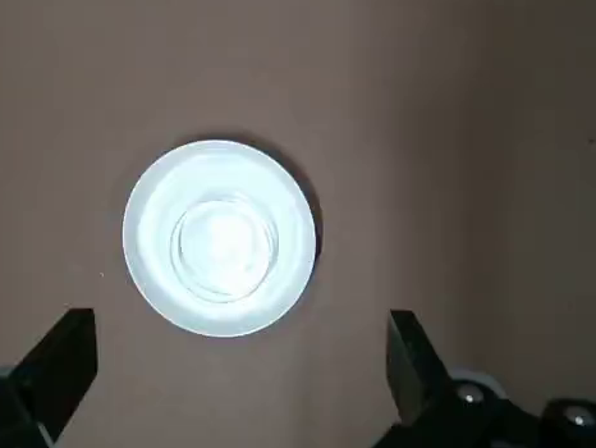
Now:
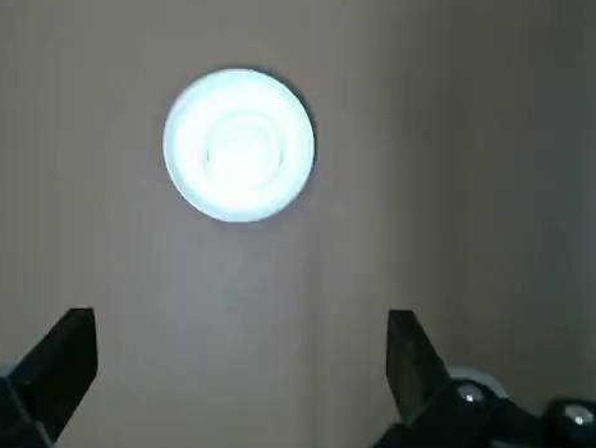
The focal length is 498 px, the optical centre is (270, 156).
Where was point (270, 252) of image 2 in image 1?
[257, 379]
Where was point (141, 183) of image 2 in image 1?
[96, 278]
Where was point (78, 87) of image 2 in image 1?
[23, 153]
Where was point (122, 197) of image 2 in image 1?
[73, 294]
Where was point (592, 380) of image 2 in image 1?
out of view
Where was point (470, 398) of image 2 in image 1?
on the gripper
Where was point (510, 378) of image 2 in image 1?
out of view
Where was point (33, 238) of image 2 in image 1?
out of view
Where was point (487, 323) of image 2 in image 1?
out of view
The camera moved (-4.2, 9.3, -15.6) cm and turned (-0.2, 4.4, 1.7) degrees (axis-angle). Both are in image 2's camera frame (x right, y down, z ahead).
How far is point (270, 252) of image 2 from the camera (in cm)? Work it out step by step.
Match in image 1: (257, 379)
Lens distortion: small
Corrected for the turn = (257, 379) rotated by (0.2, -4.4, -1.7) degrees = (225, 379)
Disparity in y = 379 - 252 = 127 px
Pixels from centre = 379 - 156 = 223 px
Depth = (focal length * move down - pixels from centre * move ahead) / disparity = (498 * 9.3 - 223 * (-15.6)) / 127 = (4631.4 - (-3478.8)) / 127 = 8110.2 / 127 = 63.9 cm
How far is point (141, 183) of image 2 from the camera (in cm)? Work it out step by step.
Match in image 1: (96, 278)
Lens distortion: small
Corrected for the turn = (96, 278) rotated by (0.2, -4.4, -1.7) degrees = (56, 286)
Disparity in y = 286 - 183 = 103 px
Pixels from centre = 286 - 156 = 130 px
Depth = (focal length * move down - pixels from centre * move ahead) / disparity = (498 * 9.3 - 130 * (-15.6)) / 103 = (4631.4 - (-2028)) / 103 = 6659.4 / 103 = 64.7 cm
